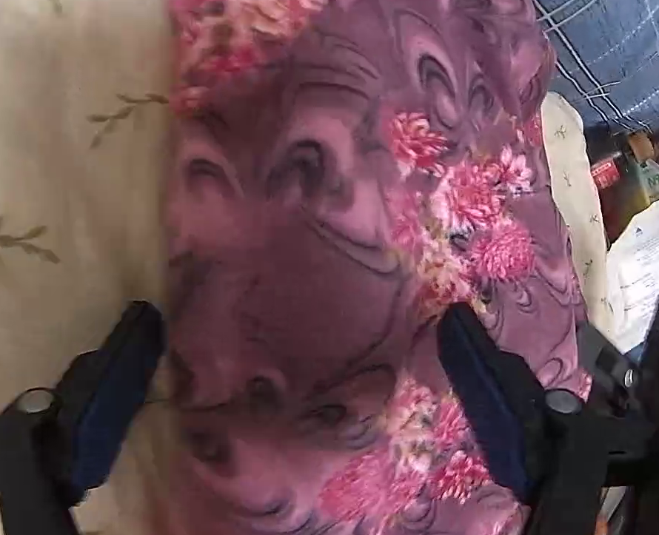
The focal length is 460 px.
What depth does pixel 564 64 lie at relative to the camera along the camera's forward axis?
294mm

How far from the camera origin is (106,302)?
12.8 cm

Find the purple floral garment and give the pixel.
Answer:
(353, 179)

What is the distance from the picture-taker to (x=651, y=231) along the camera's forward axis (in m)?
0.387

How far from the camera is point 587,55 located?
11.36 inches
